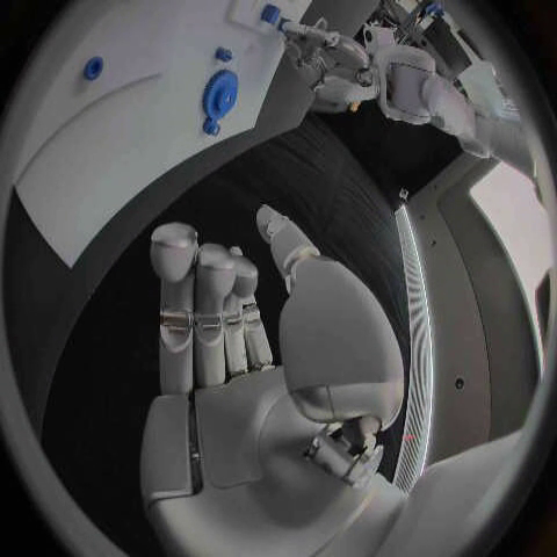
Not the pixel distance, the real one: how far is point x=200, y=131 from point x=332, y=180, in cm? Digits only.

143.3

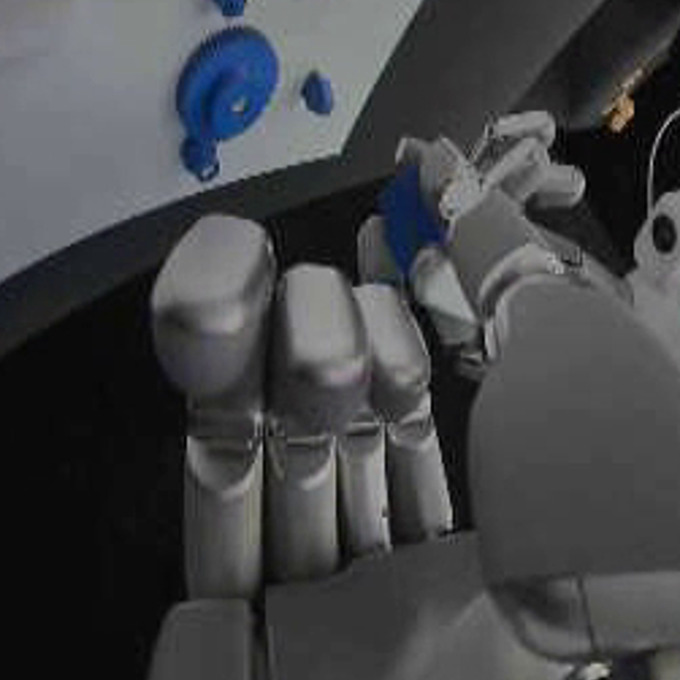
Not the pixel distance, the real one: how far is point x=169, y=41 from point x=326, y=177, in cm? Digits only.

24.1

